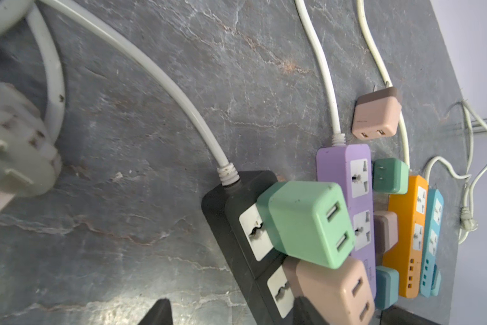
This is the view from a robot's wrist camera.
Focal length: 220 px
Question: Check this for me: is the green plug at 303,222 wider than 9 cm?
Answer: No.

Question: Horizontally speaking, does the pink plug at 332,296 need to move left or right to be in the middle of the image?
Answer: left

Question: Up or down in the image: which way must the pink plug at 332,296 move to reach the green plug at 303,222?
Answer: up

